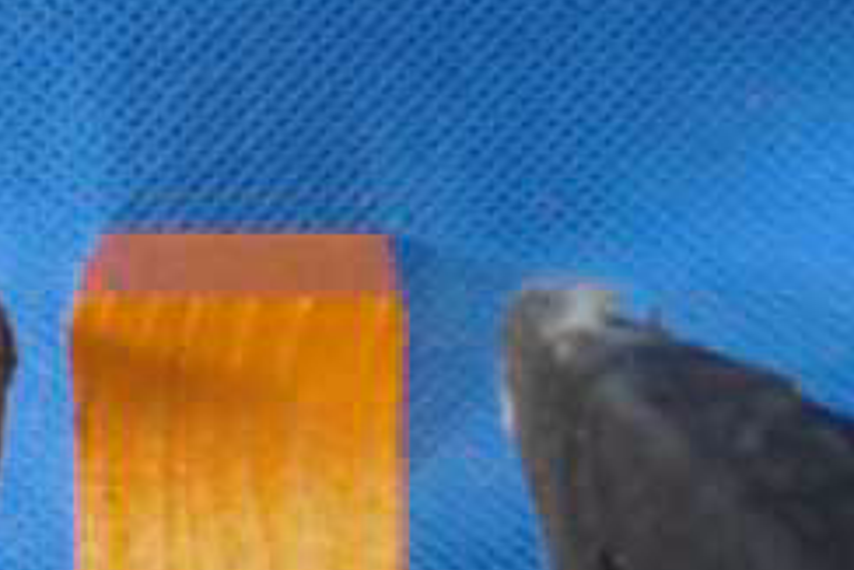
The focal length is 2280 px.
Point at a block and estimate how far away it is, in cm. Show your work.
Position in the image: (239, 424)
Edges: (75, 424), (407, 424)
Span in the image = 407 − 75 = 332 px
Physical span ≈ 2.4 cm
Depth = focal length × physical span ÷ span in the image = 2280 × 2.4 ÷ 332 = 16.5 cm
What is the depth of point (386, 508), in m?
0.17
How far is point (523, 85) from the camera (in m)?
0.19
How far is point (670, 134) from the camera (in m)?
0.19
